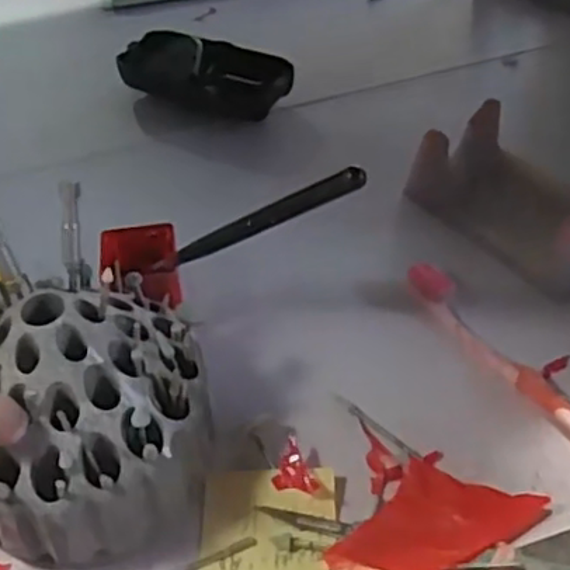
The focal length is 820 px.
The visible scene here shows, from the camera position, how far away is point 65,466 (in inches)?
10.73

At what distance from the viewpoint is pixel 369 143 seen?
19.26 inches

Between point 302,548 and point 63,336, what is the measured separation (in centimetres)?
11.9

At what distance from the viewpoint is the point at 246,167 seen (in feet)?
1.561

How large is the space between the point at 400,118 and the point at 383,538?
0.281 m

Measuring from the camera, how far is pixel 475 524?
0.312 m

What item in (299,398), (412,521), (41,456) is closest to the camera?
(41,456)

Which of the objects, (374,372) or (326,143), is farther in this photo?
(326,143)

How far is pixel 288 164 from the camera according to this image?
477 mm

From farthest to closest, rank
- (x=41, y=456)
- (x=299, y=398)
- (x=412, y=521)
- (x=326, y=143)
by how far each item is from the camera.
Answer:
(x=326, y=143) > (x=299, y=398) > (x=412, y=521) > (x=41, y=456)

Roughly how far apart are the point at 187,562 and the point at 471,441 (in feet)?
0.405

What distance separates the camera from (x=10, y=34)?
593mm

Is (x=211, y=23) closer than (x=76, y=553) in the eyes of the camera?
No

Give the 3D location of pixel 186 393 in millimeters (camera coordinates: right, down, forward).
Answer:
(-37, 40, 303)

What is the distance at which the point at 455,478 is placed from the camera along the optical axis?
1.078 feet

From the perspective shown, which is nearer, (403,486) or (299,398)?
(403,486)

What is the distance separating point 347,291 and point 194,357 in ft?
0.371

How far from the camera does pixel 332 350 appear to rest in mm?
377

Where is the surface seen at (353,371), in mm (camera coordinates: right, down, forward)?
(30, 38, 368)

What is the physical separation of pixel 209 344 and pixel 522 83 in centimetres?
29.3

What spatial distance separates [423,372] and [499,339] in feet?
0.136

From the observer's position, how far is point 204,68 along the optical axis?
0.502 metres

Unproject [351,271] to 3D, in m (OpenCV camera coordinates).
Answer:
(0.033, -0.007, 0.412)
